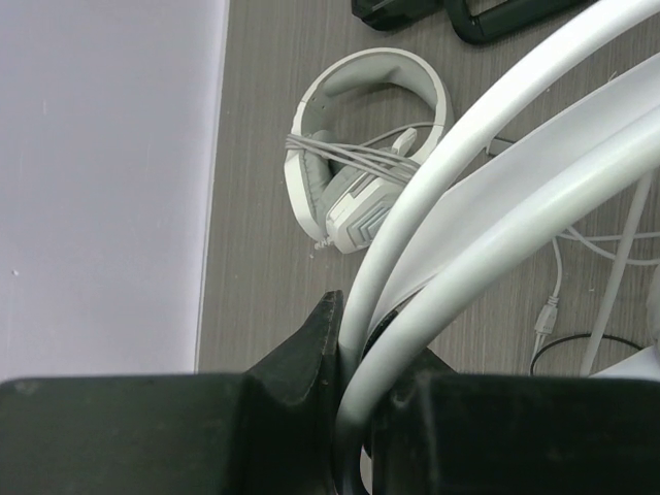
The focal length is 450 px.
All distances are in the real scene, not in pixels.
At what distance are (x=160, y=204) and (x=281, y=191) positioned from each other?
192 mm

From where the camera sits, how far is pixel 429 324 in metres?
0.074

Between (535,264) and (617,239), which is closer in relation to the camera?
(617,239)

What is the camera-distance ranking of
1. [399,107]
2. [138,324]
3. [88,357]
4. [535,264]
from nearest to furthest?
[535,264] < [399,107] < [88,357] < [138,324]

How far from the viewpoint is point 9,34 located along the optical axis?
0.517m

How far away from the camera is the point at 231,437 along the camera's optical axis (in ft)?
0.103

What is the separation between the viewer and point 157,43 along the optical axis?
2.107 feet

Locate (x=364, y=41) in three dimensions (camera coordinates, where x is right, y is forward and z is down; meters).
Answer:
(0.041, 0.521, -0.241)

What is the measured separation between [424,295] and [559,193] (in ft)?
0.087

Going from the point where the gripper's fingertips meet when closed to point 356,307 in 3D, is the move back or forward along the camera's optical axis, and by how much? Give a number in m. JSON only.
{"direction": "back", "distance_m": 0.051}

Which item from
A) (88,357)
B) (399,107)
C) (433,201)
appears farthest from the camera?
(88,357)

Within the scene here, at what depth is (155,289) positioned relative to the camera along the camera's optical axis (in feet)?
2.195

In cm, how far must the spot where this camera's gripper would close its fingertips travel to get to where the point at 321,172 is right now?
30.9

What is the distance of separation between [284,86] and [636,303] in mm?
483

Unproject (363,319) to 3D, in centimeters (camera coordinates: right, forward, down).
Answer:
(0.8, 9.9, 1.6)

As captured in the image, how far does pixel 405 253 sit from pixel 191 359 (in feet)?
2.233

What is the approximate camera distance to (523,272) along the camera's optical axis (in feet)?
1.296

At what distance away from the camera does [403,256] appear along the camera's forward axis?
9.8 centimetres

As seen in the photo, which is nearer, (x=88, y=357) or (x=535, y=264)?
(x=535, y=264)

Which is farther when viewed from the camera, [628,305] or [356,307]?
[628,305]

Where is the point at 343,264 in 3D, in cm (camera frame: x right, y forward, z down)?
(1.8, 52.7, 2.0)

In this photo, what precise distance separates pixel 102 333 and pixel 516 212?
0.655 meters

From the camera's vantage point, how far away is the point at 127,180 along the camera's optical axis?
627mm

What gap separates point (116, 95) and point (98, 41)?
0.215ft

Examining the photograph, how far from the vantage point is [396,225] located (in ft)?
0.302

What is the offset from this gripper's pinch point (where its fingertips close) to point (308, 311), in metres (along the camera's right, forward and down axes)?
(-0.034, 0.409, 0.061)

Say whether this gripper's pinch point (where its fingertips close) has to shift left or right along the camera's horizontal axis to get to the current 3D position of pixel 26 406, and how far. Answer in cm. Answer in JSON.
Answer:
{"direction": "left", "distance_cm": 3.1}
